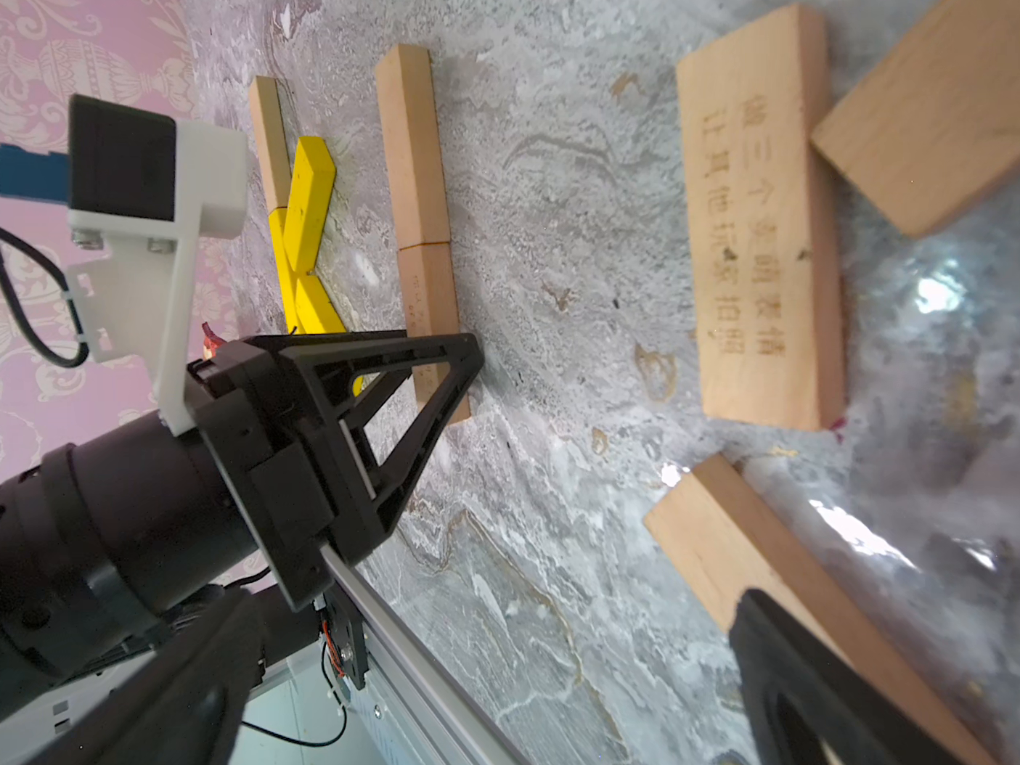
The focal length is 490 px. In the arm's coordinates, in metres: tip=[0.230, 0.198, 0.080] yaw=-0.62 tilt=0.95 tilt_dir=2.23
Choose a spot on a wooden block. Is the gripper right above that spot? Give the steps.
Wooden block: at (753, 84)
Going straight down, the gripper lands at: (666, 517)
Offset right in the picture ≈ 0.013 m
Offset up in the picture ≈ 0.095 m
Picture right, in the arm's axes = (cos(yaw), sin(yaw)) = (cos(-0.62), sin(-0.62)) = (0.814, -0.581)
Picture up, in the arm's axes = (-sin(yaw), cos(yaw)) = (0.581, 0.814)
Move = offset right × picture right + offset up × picture up = 0.013 × (0.814, -0.581) + 0.095 × (0.581, 0.814) = (0.066, 0.070) m
New position = tip + move = (0.230, 0.198) + (0.066, 0.070) = (0.296, 0.268) m
Length of the move = √(0.066² + 0.070²) = 0.096 m
Lined up (within 0.02 m)? 0.096 ≥ 0.02, so no
